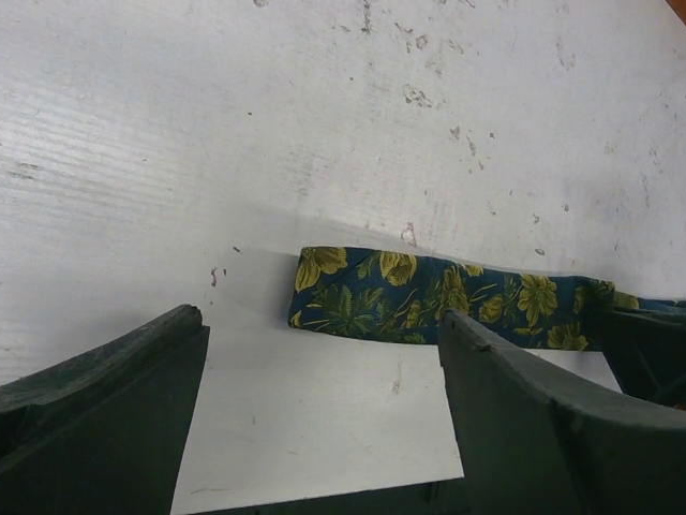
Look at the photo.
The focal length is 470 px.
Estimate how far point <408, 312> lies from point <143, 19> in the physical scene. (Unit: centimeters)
Around 18.4 cm.
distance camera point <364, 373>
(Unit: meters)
Around 0.256 m.
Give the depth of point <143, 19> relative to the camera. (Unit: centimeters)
Around 19.0 cm.
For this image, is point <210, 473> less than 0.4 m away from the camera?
Yes.
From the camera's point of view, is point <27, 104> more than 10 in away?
No.
